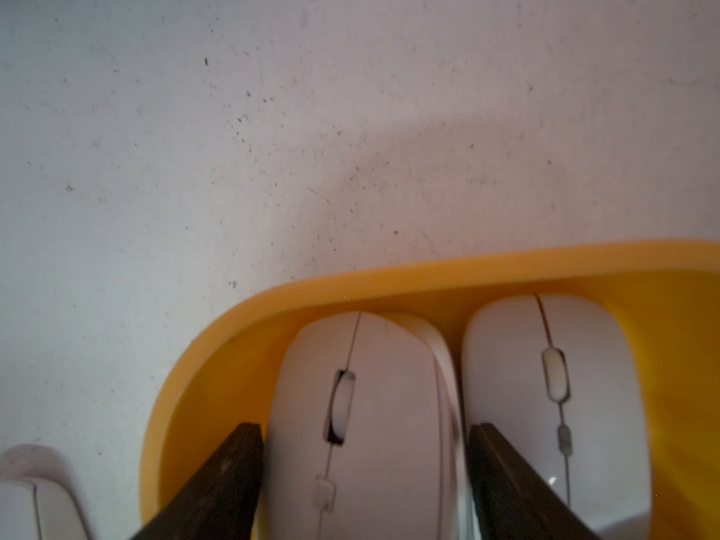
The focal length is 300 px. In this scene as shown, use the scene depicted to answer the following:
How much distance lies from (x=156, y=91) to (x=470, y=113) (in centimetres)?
14.9

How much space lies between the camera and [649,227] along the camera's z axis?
0.367 ft

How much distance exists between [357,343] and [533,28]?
0.14 meters

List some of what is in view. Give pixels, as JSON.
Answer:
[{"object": "white mouse", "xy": [366, 373]}, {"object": "storage box", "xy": [422, 274]}]

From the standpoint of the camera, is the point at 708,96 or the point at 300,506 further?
the point at 708,96

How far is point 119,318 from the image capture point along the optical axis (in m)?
0.16

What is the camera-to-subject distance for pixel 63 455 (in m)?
0.17

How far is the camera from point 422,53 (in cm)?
12.9

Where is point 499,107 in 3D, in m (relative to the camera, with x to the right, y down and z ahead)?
(0.059, -0.063, 0.123)

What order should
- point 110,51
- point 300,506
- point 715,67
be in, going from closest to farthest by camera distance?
point 300,506 < point 715,67 < point 110,51

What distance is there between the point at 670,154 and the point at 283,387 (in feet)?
0.53

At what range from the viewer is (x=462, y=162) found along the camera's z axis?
12.7 centimetres

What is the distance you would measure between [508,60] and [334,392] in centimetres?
13.8

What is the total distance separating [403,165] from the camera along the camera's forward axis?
0.432ft

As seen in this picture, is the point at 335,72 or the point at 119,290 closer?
the point at 335,72

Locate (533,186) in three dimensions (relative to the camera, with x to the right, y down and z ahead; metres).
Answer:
(0.071, -0.032, 0.120)

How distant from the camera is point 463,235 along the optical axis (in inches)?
4.98

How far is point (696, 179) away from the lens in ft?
0.36
